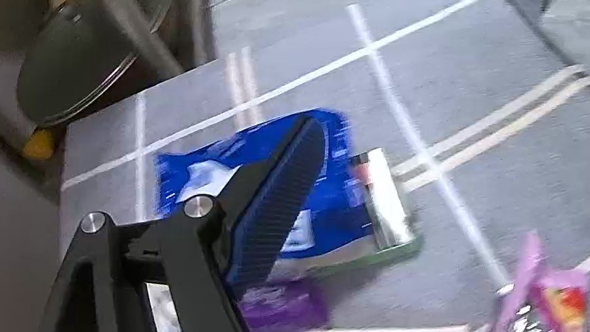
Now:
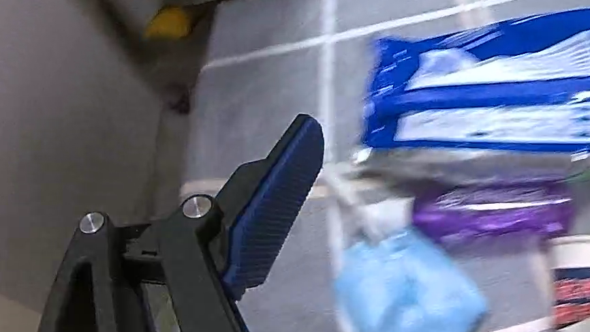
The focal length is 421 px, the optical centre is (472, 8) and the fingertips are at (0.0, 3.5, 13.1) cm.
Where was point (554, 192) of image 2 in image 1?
[296, 289]
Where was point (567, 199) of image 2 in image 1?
[305, 296]
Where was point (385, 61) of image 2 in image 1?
[165, 175]
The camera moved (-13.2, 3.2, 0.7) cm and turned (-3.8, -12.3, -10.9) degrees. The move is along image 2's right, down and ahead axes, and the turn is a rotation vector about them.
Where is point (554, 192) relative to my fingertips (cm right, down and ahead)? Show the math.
In image 1: (296, 289)
Lens distortion: too large to triangulate
Estimated depth ≈ 20.9 cm
Right of the camera ≈ 4.5 cm
Down from the camera ≈ 10.0 cm
Offset = (right, down, depth) - fingertips = (4.5, 10.0, 20.9) - (0.0, 3.5, 13.1) = (4.5, 6.5, 7.8) cm
Would the fingertips close on that exact spot? no
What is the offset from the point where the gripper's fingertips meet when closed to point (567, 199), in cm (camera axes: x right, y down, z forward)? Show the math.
In image 1: (305, 296)
Lens distortion: too large to triangulate
Estimated depth ≈ 20.6 cm
Right of the camera ≈ 5.1 cm
Down from the camera ≈ 10.3 cm
Offset = (right, down, depth) - fingertips = (5.1, 10.3, 20.6) - (0.0, 3.5, 13.1) = (5.1, 6.8, 7.5) cm
Would the fingertips close on that exact spot? no
